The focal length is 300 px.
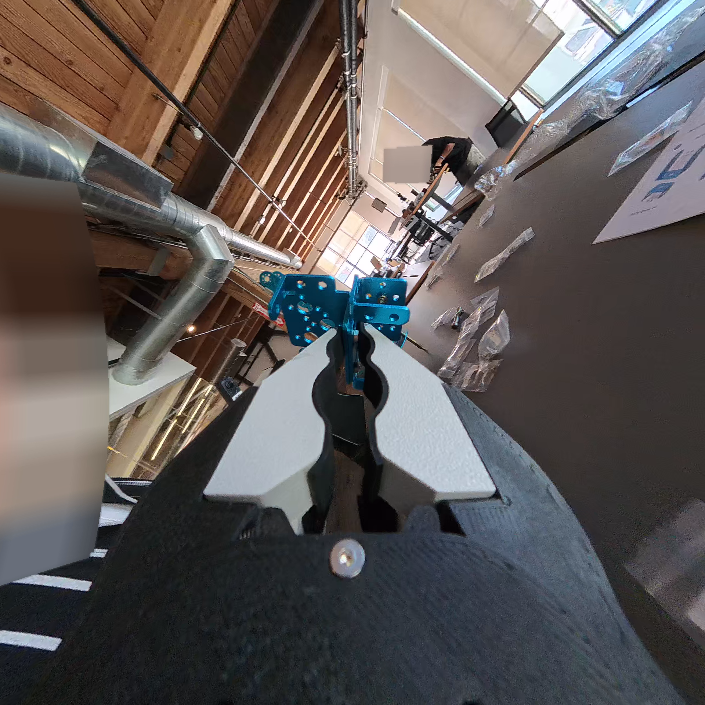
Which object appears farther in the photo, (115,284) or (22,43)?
(115,284)

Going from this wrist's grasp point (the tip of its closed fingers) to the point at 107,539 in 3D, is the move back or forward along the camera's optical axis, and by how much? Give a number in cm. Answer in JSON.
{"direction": "forward", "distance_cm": 14.7}

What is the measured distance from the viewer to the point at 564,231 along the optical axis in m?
0.338

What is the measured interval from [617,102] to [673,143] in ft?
0.705

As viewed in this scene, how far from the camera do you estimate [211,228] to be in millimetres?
3029

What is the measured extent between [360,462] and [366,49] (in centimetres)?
614.8

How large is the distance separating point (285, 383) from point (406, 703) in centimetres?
7.3

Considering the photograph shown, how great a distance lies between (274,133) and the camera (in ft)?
13.541

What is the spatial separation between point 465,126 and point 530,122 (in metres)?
3.128

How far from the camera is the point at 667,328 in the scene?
0.173 m

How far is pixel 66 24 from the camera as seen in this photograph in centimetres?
173.3

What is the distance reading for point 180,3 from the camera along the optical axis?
212.1 centimetres

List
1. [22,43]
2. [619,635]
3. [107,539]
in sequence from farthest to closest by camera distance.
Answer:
[22,43] > [107,539] > [619,635]

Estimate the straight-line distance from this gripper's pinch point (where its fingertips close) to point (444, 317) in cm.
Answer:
39.8

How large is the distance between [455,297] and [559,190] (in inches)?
7.99

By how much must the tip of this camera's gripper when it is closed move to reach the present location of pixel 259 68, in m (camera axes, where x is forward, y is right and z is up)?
(2.931, -0.969, 2.948)

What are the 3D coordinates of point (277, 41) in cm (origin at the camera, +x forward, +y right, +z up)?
(303.4, -77.0, 318.9)

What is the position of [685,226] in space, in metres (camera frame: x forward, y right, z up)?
(0.203, 0.229, 0.087)

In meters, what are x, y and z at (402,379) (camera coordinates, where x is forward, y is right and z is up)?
(0.097, 0.016, -0.009)

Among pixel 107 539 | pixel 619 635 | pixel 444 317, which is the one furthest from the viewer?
pixel 444 317

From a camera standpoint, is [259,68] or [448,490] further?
[259,68]

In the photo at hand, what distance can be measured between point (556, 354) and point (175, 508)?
26.8 centimetres

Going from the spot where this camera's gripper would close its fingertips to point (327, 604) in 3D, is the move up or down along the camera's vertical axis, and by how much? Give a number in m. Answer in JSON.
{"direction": "down", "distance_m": 0.051}

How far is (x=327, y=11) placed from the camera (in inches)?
148.43

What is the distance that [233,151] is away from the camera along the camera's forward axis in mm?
3250

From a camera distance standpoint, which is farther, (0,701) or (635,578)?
(0,701)

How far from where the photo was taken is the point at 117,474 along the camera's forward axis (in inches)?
150.99
